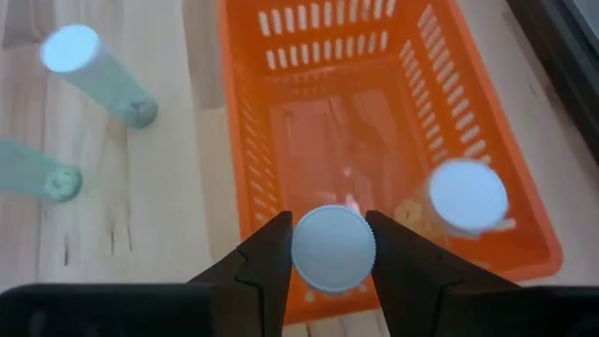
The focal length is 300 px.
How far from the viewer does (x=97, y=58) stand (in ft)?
0.460

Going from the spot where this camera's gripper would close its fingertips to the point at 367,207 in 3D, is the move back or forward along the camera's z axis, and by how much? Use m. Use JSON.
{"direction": "forward", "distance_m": 0.061}

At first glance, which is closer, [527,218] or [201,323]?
[201,323]

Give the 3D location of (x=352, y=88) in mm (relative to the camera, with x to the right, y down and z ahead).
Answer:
(33, -52, 193)

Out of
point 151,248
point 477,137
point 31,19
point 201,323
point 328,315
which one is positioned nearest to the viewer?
point 201,323

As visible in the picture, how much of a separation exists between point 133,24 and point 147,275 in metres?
0.178

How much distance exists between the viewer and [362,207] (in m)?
0.171

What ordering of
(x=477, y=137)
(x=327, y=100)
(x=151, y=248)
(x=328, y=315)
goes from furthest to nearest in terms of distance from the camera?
(x=327, y=100)
(x=151, y=248)
(x=477, y=137)
(x=328, y=315)

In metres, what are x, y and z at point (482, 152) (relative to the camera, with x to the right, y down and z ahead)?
(0.082, -0.008, 0.136)

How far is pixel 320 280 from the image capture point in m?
0.086

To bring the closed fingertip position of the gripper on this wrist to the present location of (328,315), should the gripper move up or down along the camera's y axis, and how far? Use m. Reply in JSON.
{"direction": "down", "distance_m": 0.032}

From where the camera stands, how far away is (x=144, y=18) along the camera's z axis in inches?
8.77

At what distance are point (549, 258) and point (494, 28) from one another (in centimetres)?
17.0

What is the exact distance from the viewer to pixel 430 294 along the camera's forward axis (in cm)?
6.2

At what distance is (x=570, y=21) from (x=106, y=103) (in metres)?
0.285

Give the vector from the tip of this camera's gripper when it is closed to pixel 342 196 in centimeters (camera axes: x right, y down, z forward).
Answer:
(1.3, -0.4, 6.4)

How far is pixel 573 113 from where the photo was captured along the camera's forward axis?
0.598 ft

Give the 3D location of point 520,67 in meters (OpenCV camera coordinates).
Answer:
(0.146, -0.067, 0.199)

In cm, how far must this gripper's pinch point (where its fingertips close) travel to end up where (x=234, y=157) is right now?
4.7

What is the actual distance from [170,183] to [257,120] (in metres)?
0.069

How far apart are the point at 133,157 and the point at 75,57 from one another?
67mm

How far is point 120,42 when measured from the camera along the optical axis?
216mm

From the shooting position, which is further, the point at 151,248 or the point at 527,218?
the point at 151,248

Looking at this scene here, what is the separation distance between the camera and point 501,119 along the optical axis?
126 mm

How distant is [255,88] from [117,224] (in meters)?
0.113

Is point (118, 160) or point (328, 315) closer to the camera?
point (328, 315)

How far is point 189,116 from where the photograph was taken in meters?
0.196
